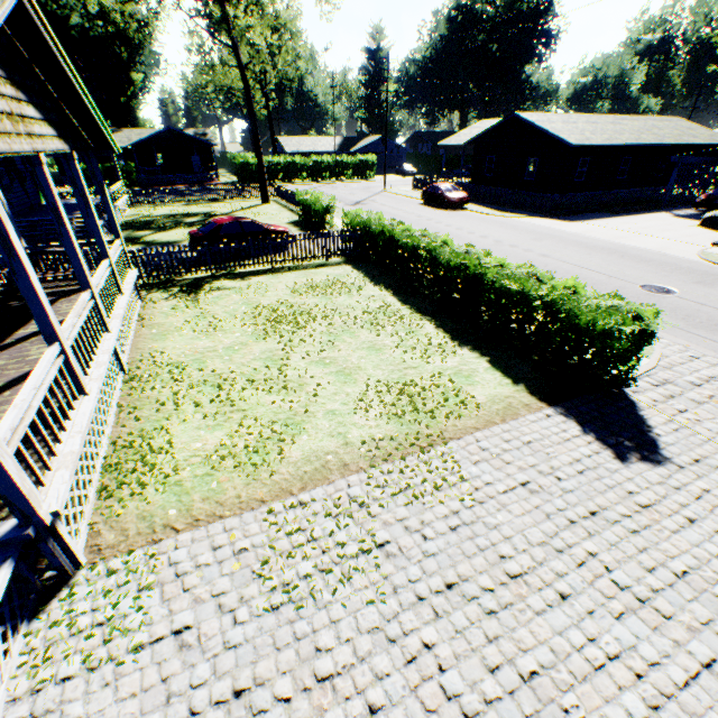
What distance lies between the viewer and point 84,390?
588 cm

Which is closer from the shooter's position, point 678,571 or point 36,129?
point 678,571

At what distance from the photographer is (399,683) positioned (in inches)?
141

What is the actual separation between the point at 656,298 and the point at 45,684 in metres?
16.8

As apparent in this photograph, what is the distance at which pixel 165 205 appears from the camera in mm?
31797

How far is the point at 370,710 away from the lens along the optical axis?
3414 millimetres

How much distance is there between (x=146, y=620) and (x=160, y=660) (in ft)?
1.61

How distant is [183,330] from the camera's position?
34.0 ft

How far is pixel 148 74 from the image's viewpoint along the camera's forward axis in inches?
2734

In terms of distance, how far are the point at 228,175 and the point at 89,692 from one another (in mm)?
71414

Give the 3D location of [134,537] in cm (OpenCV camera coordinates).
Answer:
(-309, 246, 493)

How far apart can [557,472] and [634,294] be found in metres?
10.3

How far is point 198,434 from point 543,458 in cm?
618

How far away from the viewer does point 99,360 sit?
6875mm

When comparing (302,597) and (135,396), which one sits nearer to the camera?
(302,597)

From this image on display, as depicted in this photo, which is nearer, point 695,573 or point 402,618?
point 402,618

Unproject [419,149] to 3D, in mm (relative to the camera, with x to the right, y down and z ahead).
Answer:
(12393, -43201, 74125)

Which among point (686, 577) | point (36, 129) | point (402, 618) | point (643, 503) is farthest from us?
point (36, 129)

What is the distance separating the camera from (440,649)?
151 inches

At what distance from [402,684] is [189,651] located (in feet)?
7.41

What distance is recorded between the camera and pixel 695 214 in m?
26.3

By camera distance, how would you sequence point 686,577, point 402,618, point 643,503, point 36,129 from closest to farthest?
point 402,618, point 686,577, point 643,503, point 36,129

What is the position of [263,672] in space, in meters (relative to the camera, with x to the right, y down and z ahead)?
(-0.98, 3.20, 3.67)
